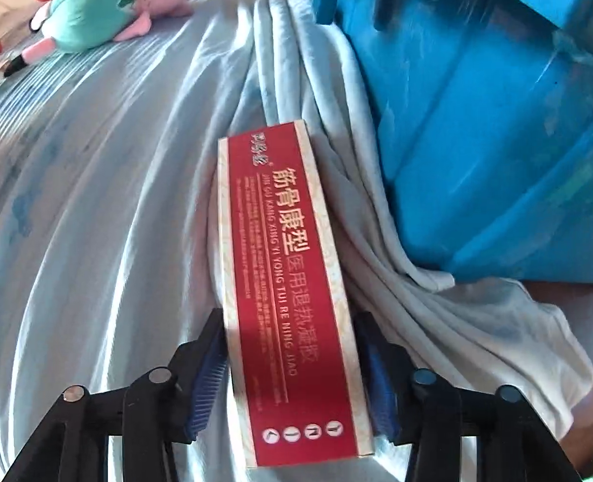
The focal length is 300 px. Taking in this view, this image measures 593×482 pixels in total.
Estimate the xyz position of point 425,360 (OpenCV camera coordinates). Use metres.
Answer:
(0.051, 0.047, 0.107)

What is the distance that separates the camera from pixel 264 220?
116 mm

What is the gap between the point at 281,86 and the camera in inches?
7.02

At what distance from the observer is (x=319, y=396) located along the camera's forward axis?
8.5 centimetres

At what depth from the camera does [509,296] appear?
0.120 meters

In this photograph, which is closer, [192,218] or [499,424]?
[499,424]

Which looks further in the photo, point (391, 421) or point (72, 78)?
point (72, 78)

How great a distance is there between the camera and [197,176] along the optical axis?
0.147 meters

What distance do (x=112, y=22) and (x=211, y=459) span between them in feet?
1.046

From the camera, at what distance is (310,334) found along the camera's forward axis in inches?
3.73

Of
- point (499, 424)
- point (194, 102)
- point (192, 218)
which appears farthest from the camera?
point (194, 102)

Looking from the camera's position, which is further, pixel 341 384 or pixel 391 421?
pixel 341 384

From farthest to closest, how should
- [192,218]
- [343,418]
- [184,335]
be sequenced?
1. [192,218]
2. [184,335]
3. [343,418]

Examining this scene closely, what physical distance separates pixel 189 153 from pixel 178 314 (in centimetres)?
9.0

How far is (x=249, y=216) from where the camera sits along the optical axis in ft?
0.388

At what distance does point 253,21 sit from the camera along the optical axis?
0.820ft

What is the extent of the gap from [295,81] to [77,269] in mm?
168

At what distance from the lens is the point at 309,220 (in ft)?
0.373

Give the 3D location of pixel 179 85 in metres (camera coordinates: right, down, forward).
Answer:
(-0.087, -0.116, 0.194)

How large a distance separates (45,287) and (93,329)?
0.038 metres

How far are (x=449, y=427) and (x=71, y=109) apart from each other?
28.2cm

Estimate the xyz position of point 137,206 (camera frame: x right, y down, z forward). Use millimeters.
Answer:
(-82, -17, 142)

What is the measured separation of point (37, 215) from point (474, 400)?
0.217m
